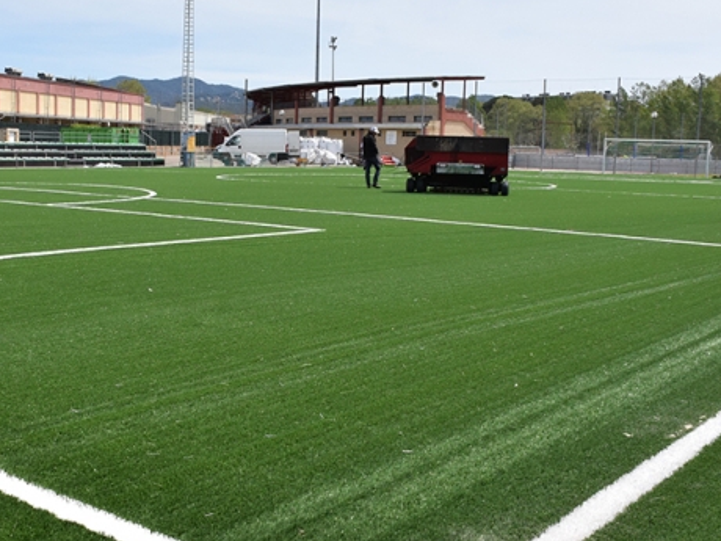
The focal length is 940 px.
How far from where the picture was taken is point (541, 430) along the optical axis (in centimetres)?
411

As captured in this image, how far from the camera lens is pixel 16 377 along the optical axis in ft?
14.8

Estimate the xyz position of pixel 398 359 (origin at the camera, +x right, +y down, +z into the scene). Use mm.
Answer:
(205, 490, 5206)

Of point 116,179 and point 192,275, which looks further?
point 116,179

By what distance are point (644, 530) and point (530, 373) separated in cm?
194

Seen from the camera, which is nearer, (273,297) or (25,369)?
(25,369)

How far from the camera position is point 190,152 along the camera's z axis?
50692 mm

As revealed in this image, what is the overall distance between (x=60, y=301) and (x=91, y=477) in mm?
3544

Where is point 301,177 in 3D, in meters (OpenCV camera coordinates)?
(-2.11, -3.29, 33.50)

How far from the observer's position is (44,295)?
22.2 ft

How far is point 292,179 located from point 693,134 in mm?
37779

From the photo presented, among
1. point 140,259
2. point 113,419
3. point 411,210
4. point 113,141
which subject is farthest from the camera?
point 113,141

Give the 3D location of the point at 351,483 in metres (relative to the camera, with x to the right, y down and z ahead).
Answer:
(-0.03, 0.76, 3.38)

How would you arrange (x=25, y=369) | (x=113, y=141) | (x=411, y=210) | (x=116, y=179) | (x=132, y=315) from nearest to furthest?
(x=25, y=369) < (x=132, y=315) < (x=411, y=210) < (x=116, y=179) < (x=113, y=141)

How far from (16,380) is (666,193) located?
80.3ft

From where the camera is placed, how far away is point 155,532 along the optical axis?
2.86 m

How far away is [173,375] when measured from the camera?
4.65 meters

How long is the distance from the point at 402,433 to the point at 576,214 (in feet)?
44.7

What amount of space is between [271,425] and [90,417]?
78 cm

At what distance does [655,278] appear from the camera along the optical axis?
8.82 metres

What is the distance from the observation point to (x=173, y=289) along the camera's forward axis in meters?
7.25

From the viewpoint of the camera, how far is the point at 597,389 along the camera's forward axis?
15.8ft

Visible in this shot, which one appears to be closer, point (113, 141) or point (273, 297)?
point (273, 297)
